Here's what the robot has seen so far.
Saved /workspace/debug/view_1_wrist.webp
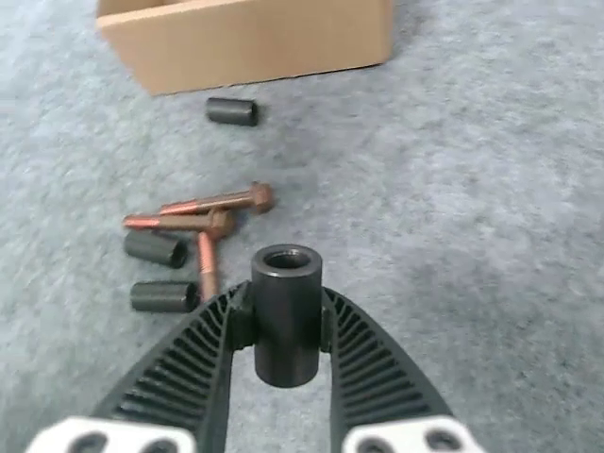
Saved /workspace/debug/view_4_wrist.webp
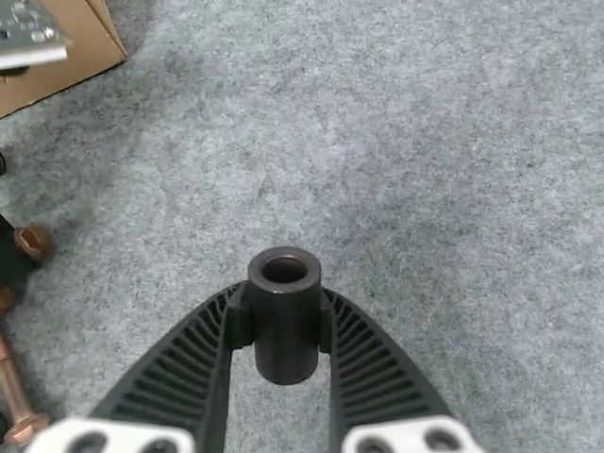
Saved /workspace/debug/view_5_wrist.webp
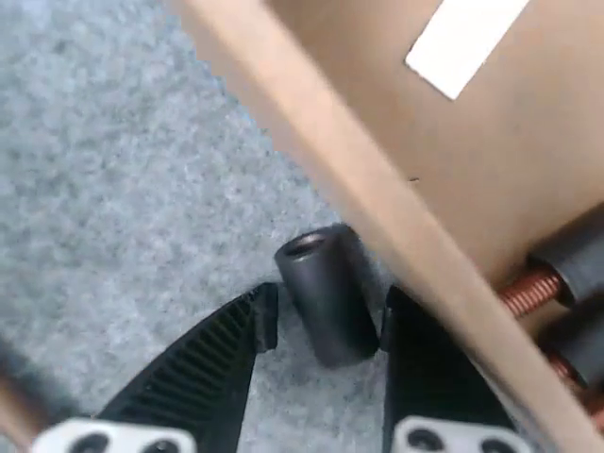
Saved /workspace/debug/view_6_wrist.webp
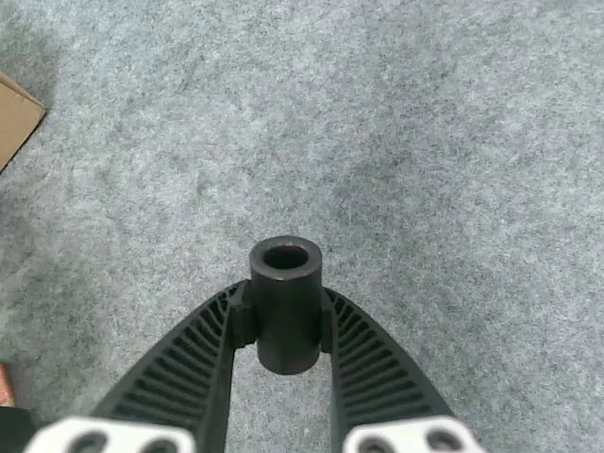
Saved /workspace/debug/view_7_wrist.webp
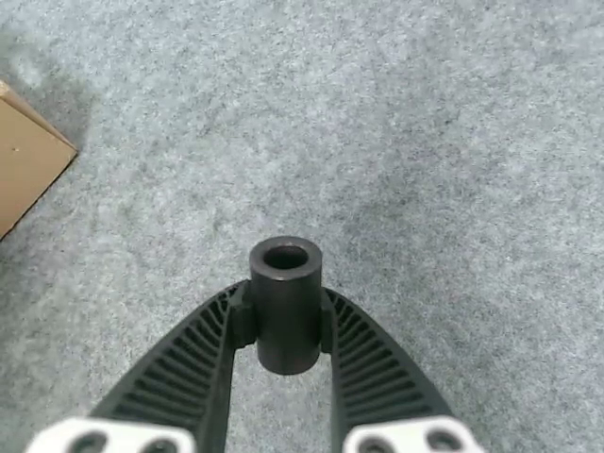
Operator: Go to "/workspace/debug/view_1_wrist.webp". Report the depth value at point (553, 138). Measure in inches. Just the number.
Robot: 10.0
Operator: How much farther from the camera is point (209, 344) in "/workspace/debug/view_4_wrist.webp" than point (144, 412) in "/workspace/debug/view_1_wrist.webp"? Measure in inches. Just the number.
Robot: 0.8
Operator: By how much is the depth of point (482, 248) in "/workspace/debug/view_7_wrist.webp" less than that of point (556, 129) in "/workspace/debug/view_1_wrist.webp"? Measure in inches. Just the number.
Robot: 1.6
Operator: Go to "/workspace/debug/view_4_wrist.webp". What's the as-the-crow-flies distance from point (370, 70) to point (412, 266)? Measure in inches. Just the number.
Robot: 4.9
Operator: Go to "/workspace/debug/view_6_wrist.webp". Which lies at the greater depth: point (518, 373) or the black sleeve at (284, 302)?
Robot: point (518, 373)
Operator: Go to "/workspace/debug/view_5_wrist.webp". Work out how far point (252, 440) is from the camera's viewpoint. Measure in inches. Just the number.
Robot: 5.3
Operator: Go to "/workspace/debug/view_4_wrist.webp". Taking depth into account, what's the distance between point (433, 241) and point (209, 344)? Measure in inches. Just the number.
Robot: 6.0
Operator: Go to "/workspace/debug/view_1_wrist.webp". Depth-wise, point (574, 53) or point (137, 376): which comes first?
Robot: point (137, 376)
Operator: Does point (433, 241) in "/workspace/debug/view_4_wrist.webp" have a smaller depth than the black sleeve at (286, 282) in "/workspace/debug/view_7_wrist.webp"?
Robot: no
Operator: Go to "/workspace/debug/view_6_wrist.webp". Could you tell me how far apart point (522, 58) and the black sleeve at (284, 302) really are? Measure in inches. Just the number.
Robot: 7.6
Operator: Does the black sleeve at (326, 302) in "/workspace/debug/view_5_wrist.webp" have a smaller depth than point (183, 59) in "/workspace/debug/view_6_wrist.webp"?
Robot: yes
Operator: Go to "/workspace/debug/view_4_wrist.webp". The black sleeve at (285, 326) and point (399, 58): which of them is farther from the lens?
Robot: point (399, 58)
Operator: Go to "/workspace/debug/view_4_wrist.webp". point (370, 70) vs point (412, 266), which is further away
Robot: point (370, 70)
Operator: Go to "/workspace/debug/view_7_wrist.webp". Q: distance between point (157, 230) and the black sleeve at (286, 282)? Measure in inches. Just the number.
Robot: 6.8
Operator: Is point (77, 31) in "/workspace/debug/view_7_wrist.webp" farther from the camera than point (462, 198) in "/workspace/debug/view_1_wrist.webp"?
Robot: yes
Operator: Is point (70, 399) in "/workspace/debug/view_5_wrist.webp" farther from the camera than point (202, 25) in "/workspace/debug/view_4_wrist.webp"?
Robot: no
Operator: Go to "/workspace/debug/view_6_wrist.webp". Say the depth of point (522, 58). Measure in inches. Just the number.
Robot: 8.8
